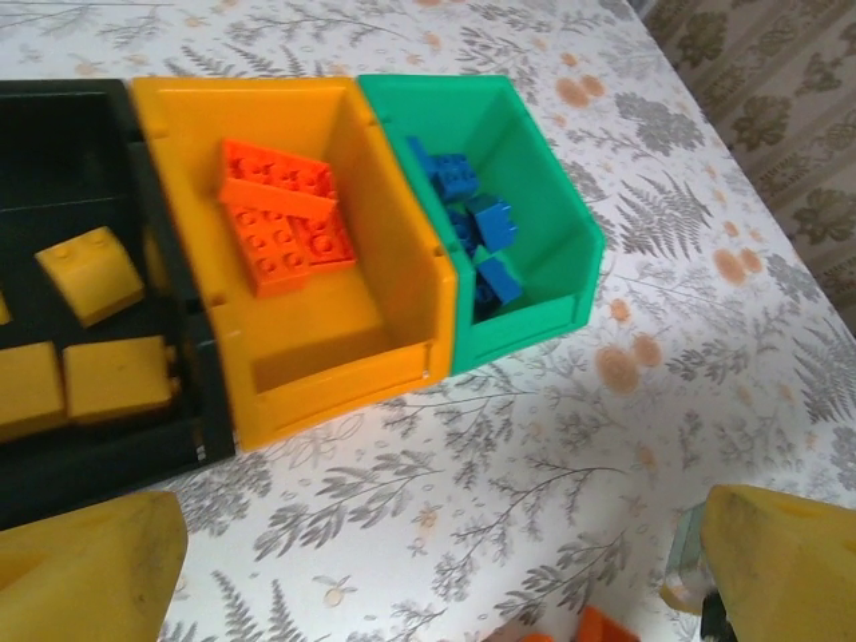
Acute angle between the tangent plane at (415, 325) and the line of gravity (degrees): 0
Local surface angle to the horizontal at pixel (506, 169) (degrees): 89
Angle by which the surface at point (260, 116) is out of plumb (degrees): 5
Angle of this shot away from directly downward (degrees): 34
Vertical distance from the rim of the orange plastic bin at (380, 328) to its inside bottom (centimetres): 7.6
